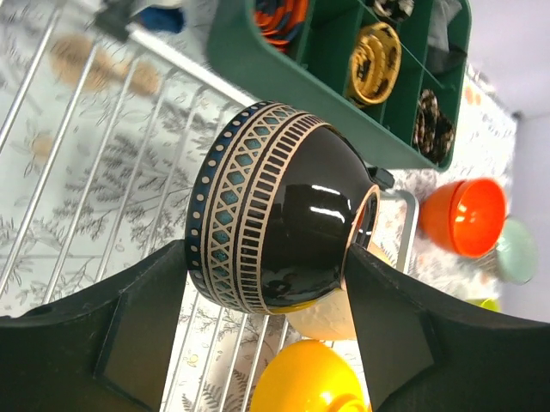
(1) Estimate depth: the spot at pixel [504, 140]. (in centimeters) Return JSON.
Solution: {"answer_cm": 72.2}
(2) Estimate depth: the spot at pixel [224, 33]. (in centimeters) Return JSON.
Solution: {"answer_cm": 25.8}
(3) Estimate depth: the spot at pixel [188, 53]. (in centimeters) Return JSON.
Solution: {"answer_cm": 28.7}
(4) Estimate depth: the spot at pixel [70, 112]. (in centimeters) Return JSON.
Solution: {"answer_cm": 23.2}
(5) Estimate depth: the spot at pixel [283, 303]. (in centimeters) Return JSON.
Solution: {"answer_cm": 14.4}
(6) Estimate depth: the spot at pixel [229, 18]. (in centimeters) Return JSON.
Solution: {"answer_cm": 25.0}
